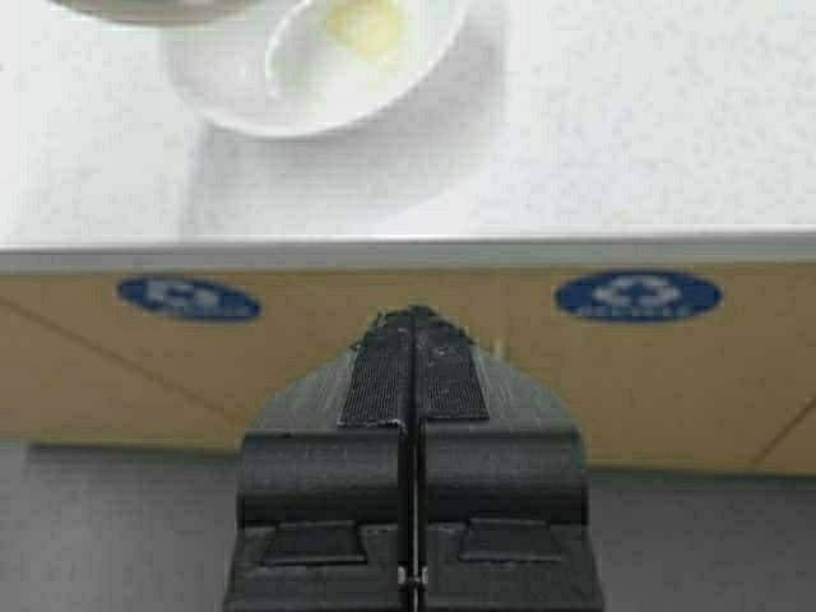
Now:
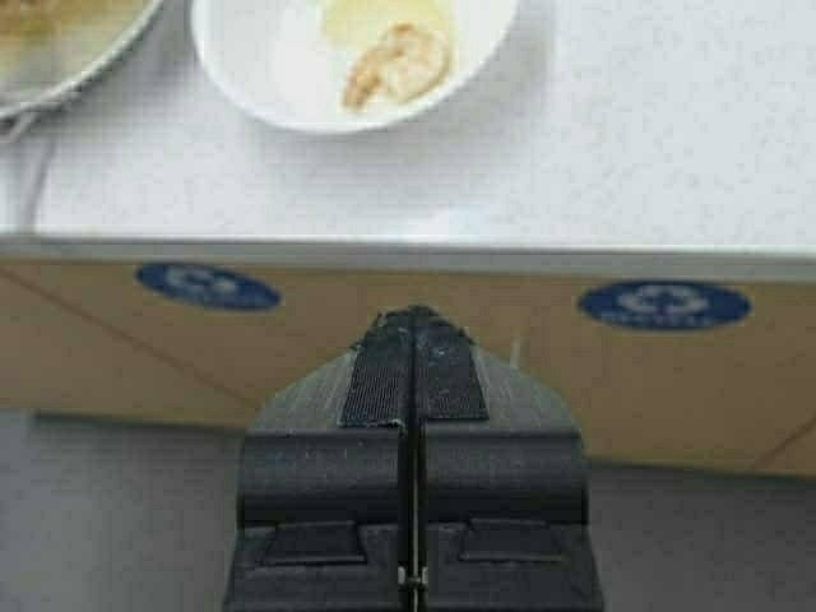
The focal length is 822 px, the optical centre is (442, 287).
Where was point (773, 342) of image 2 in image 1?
[749, 330]
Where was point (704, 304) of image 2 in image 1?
[675, 294]
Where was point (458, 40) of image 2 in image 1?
[419, 42]
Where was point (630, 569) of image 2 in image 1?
[631, 575]
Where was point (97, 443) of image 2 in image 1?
[94, 472]
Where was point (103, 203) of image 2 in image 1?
[80, 216]
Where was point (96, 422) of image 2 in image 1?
[93, 451]
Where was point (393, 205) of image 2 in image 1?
[362, 204]
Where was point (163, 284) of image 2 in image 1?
[144, 298]
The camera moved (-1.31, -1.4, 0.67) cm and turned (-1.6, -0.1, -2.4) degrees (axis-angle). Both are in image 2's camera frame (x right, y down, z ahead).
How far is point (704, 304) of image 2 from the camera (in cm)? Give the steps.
Match in image 1: (675, 294)
Lens distortion: small
Corrected for the turn = (675, 294) rotated by (1.6, 0.1, 2.4) degrees = (677, 281)
Shift in x = 677 - 704 = -27 px
Pixels from centre = 677 - 442 = 235 px
Depth = (focal length * move right - pixels from centre * move ahead) / shift = (822 * (-1.31) - 235 * 0.67) / (-27) = (-1076.82 - 157.45) / (-27) = -1234.27 / (-27) = 45.7 cm
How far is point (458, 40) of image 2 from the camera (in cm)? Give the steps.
Match in image 1: (419, 42)
Lens distortion: small
Corrected for the turn = (419, 42) rotated by (1.6, 0.1, 2.4) degrees = (431, 16)
Shift in x = 431 - 458 = -27 px
Pixels from centre = 431 - 442 = -11 px
Depth = (focal length * move right - pixels from centre * move ahead) / shift = (822 * (-1.31) - (-11) * 0.67) / (-27) = (-1076.82 - (-7.37)) / (-27) = -1069.45 / (-27) = 39.6 cm
